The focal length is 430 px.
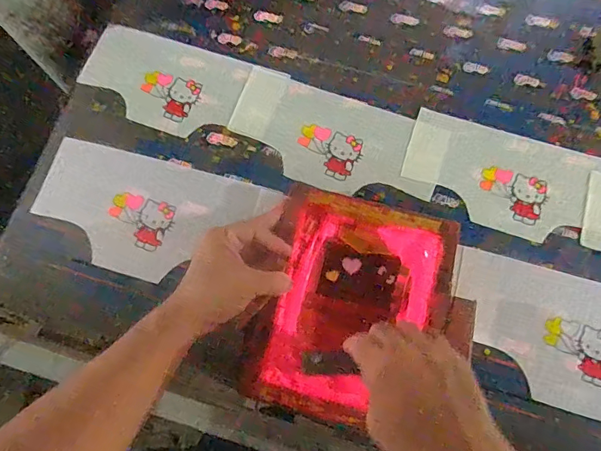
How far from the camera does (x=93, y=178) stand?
1.831 feet

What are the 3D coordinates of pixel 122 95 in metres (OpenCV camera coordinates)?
(-0.248, -0.181, 0.597)

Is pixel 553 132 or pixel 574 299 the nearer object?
pixel 574 299

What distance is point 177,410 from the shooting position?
0.433 meters

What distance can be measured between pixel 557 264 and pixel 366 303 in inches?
9.48

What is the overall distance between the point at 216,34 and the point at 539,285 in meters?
0.550

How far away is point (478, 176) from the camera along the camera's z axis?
1.822 feet

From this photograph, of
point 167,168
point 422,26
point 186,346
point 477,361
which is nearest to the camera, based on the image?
point 186,346

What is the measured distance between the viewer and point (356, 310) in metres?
0.515

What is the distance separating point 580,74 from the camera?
59.5 cm

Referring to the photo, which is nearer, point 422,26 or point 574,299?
point 574,299

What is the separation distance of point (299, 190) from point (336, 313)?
0.154 metres

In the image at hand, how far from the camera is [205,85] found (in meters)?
0.596

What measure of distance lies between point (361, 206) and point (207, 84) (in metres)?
0.279

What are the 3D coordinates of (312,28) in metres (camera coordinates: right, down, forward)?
(0.017, -0.285, 0.621)

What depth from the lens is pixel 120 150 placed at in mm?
565

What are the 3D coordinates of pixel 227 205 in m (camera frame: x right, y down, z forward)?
(-0.093, -0.025, 0.549)

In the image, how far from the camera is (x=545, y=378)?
489 mm

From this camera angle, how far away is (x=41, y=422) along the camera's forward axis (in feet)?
1.170

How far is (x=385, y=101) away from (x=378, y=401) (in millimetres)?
393

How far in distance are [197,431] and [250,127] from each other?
0.371 meters

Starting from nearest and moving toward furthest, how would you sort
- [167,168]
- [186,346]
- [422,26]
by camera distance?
[186,346], [167,168], [422,26]

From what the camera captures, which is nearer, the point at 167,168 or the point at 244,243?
the point at 244,243
